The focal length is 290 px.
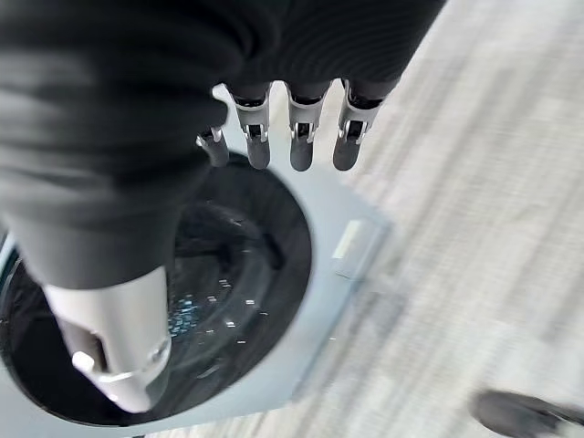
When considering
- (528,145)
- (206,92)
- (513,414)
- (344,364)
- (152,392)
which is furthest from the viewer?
(344,364)

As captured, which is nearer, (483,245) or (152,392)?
(152,392)

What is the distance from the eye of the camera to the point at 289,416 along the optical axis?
780 millimetres

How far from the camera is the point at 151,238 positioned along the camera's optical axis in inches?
2.40

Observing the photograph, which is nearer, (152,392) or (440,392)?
(152,392)

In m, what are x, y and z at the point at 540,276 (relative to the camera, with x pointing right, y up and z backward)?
(0.461, -0.076, -0.501)

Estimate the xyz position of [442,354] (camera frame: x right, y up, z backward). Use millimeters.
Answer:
(327, -241, -571)

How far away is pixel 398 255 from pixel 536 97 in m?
0.423

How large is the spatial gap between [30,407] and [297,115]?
0.460 metres

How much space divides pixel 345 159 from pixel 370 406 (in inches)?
25.74

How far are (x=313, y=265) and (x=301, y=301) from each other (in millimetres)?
76

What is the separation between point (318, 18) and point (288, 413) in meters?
0.903

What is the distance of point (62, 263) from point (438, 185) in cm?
75.7

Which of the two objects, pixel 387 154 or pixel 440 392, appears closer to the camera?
pixel 440 392

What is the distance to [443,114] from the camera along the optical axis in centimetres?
71.9

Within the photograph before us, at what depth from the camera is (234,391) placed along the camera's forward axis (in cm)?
52.3

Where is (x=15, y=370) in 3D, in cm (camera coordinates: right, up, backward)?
(-29.4, -15.6, -32.3)

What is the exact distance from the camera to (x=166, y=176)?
2.26 inches

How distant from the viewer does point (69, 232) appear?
0.052 m

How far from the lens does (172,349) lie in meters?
0.486

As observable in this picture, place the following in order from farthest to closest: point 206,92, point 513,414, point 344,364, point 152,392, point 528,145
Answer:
point 344,364
point 528,145
point 513,414
point 152,392
point 206,92

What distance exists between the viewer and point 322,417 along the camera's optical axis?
0.715 metres

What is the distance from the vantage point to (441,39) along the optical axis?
0.791m
